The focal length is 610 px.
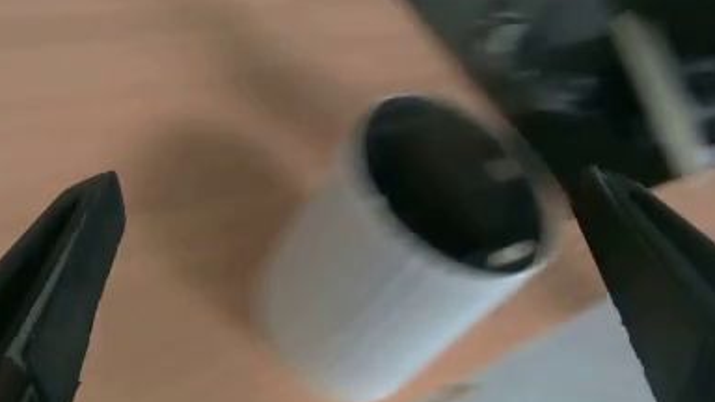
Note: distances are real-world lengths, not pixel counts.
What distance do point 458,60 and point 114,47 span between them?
467 mm

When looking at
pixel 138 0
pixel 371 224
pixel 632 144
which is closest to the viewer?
pixel 371 224

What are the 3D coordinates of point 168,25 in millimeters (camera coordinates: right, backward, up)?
(-208, -654, 194)

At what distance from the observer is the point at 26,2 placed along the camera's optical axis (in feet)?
1.925

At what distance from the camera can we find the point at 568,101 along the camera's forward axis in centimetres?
92.0

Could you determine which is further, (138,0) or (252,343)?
(138,0)

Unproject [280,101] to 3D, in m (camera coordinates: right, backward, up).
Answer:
(-0.085, -0.656, 0.109)

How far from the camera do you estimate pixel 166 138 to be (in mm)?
560

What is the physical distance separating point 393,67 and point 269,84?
19.0 cm

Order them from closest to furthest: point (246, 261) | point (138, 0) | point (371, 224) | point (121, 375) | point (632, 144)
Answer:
1. point (371, 224)
2. point (121, 375)
3. point (246, 261)
4. point (138, 0)
5. point (632, 144)

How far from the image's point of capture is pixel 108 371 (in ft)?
1.360

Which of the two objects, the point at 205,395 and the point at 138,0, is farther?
the point at 138,0

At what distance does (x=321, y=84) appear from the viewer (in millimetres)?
703

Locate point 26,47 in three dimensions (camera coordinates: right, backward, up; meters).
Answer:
(-0.315, -0.553, 0.147)

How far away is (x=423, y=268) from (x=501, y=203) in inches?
3.43

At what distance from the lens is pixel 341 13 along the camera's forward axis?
0.808 meters

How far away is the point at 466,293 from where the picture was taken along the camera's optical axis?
0.353m

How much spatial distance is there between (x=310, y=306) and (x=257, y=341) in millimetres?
90

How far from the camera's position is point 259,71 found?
67.1 cm

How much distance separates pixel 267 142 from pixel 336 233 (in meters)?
0.271

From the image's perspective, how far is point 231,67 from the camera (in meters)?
0.656

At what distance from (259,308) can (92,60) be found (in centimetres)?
30.3

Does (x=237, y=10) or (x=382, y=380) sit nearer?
(x=382, y=380)
